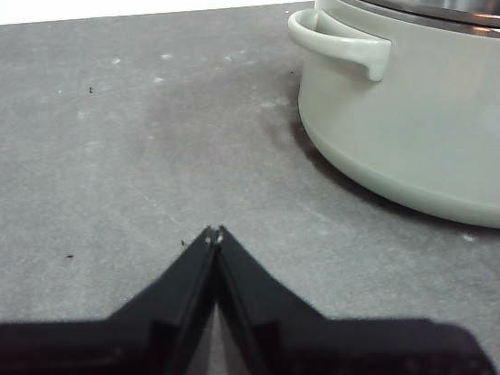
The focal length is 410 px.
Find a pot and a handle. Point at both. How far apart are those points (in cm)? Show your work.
Pot: pixel (400, 92), depth ≈ 24.3 cm
Handle: pixel (345, 42), depth ≈ 23.8 cm
Gap across the image ≈ 4.4 cm
Depth gap = 24.3 − 23.8 = 0.5 cm
Straight-line distance = √(gap across the image² + depth gap²) = √(4.4² + 0.5²) = 4.4 cm
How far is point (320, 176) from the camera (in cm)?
33.5
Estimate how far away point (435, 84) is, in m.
0.228
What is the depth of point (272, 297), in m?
0.086
